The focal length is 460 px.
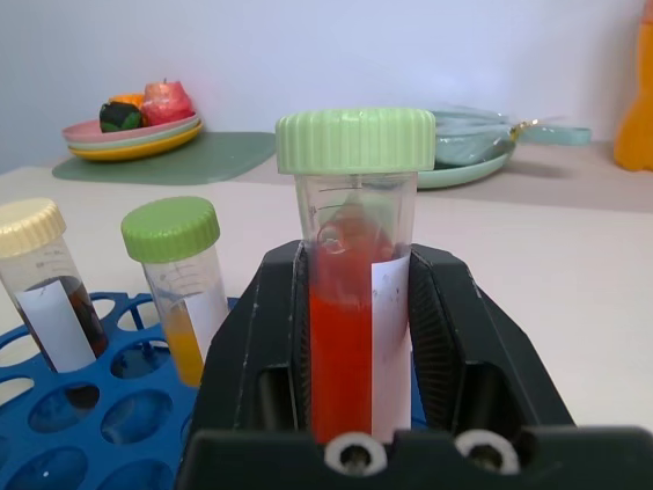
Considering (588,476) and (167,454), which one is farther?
(167,454)

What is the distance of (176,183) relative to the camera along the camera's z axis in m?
0.555

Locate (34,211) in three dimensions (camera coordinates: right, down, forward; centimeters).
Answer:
(-11.3, -1.3, 17.3)

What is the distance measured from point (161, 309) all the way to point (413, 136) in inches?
4.71

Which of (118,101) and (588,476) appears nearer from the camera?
(588,476)

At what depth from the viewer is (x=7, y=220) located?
0.171 meters

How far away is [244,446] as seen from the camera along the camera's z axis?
0.191 ft

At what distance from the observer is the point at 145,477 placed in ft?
0.494

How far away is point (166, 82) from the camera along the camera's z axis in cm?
69.3

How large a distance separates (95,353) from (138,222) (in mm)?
80

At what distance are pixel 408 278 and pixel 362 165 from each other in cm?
3.0

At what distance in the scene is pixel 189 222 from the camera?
0.509 ft

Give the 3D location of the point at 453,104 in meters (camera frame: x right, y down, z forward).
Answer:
(0.160, -0.177, 0.587)

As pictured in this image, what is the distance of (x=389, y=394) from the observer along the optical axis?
107 mm

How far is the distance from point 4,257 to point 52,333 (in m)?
0.038

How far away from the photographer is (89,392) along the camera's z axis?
0.190 metres

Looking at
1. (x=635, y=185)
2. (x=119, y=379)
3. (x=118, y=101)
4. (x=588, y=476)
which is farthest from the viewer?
(x=118, y=101)

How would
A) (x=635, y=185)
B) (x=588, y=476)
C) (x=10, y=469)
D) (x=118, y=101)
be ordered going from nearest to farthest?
(x=588, y=476)
(x=10, y=469)
(x=635, y=185)
(x=118, y=101)

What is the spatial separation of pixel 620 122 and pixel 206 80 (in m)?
0.560

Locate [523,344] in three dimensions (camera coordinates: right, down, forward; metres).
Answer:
(0.031, 0.016, 0.072)

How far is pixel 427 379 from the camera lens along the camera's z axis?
0.277 ft

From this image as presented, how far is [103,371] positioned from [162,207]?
0.270 ft

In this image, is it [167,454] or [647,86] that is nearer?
[167,454]
